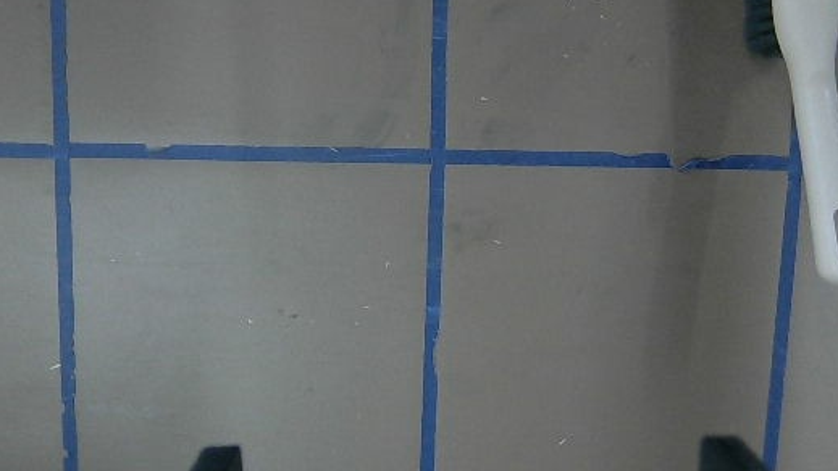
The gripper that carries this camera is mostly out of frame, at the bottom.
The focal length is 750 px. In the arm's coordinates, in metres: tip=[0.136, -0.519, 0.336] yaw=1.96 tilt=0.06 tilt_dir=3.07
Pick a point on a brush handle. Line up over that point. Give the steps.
Brush handle: pixel (835, 226)
Going straight down, the gripper lands at: (420, 250)
Error right in the picture: about 0.227 m
Error up in the picture: about 0.018 m
Picture right, in the arm's axes = (cos(yaw), sin(yaw)) = (cos(1.96), sin(1.96)) = (-0.379, 0.925)
Picture up, in the arm's axes = (-sin(yaw), cos(yaw)) = (-0.925, -0.379)
Move = error right * picture right + error up * picture up = 0.227 * (-0.379, 0.925) + 0.018 * (-0.925, -0.379) = (-0.103, 0.203) m
Goal = tip + move = (0.136, -0.519) + (-0.103, 0.203) = (0.033, -0.316) m
Length of the move = sqrt((-0.103)^2 + 0.203^2) = 0.228 m
Lined up before the move (within 0.02 m)? 0.228 >= 0.02, so no
